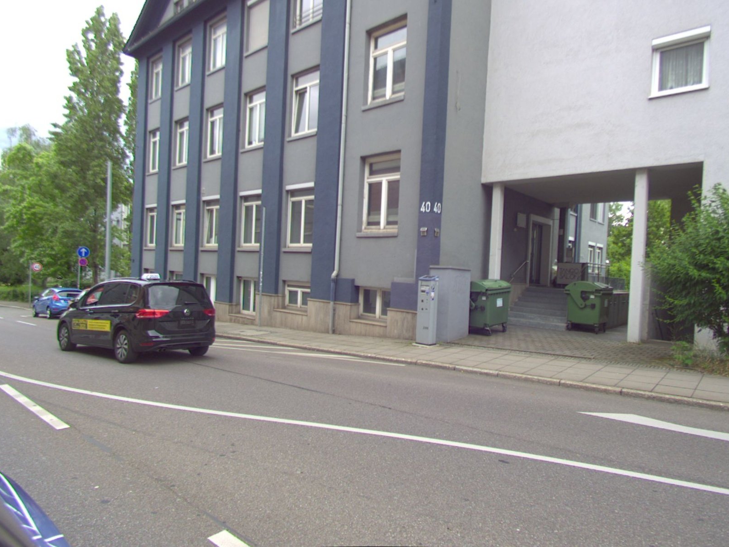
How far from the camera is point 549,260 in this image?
17997mm

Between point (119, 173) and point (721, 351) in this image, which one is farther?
point (119, 173)

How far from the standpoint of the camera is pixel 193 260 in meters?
20.3

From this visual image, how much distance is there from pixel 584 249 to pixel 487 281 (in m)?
23.4

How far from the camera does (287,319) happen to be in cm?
1562

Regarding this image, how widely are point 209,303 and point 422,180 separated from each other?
20.5 ft

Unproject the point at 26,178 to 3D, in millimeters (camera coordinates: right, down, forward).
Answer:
(-28662, -7821, 39452)

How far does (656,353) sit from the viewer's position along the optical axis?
961cm

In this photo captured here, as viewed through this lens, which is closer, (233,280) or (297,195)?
(297,195)

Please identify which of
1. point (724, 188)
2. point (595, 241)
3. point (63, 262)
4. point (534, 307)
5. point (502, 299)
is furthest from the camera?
point (63, 262)

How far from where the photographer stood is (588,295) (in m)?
12.8

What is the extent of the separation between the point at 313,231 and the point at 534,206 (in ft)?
27.3

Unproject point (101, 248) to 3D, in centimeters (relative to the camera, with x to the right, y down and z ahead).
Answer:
(-1873, -174, 3296)

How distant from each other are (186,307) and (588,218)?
30980 millimetres

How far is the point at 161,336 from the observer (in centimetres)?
820

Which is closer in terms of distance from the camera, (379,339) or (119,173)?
(379,339)

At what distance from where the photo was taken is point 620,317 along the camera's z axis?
49.3ft

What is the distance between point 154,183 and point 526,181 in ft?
61.5

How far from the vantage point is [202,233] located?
20335 millimetres

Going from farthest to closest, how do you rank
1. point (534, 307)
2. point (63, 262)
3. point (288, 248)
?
point (63, 262) > point (288, 248) > point (534, 307)

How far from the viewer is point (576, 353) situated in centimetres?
965

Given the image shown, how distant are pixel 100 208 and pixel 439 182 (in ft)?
94.2

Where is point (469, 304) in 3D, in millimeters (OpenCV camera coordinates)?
(2799, 806, 12038)
